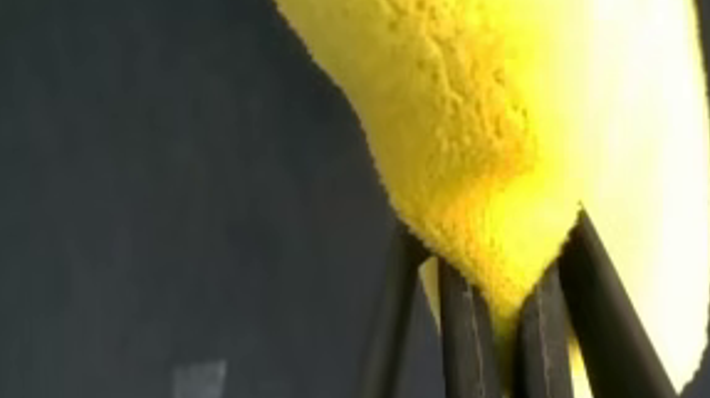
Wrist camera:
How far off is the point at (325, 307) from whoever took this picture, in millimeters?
352 millimetres.
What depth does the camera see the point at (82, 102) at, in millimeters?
290 millimetres.
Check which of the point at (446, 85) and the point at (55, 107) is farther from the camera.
The point at (55, 107).
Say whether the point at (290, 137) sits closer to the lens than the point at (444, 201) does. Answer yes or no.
No.
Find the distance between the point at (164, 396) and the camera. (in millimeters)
322 millimetres.
